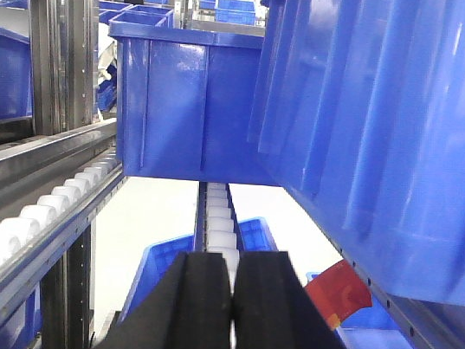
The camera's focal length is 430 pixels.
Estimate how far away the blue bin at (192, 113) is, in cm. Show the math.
Actual size ≈ 17.6 cm
Edges: (187, 30), (196, 179)
Size in pixels = √((196 - 187)² + (179 - 30)²) = 149 px
Distance from the camera = focal length · actual size / size in pixels = 430 · 17.6 / 149 = 50.8 cm
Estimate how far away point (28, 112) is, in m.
0.928
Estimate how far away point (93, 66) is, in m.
0.861
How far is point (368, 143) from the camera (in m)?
0.206
